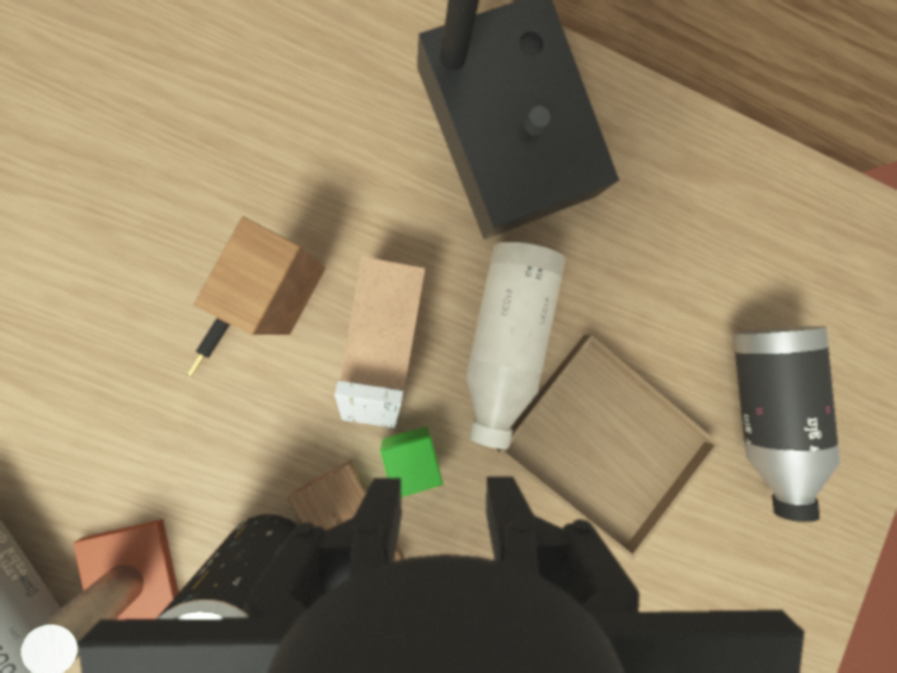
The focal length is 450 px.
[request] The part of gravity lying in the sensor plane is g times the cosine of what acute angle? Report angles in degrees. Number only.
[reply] 84
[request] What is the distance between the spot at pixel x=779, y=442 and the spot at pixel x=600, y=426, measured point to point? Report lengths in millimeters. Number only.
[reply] 128
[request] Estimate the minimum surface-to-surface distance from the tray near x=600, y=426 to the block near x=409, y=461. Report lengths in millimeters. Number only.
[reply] 48
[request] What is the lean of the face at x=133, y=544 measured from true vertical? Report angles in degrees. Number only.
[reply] 90
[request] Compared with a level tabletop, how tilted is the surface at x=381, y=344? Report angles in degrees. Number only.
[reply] 0
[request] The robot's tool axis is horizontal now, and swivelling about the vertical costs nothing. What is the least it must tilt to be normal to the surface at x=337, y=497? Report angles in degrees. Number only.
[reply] 90
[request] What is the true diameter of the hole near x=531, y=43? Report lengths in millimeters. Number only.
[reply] 18
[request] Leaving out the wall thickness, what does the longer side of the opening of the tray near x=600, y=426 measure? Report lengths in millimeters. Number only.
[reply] 135
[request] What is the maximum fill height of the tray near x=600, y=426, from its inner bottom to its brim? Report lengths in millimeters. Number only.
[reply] 13
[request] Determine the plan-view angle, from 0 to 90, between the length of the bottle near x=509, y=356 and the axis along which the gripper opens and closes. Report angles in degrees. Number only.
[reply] 77
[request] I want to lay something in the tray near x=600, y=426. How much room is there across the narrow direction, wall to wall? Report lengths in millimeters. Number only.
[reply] 112
